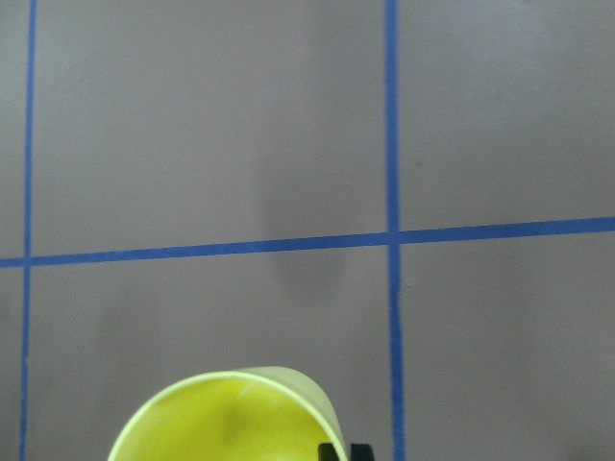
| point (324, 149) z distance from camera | 14.8 in. |
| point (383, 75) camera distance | 14.3 in. |
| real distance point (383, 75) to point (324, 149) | 3.0 in. |
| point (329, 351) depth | 14.4 in. |
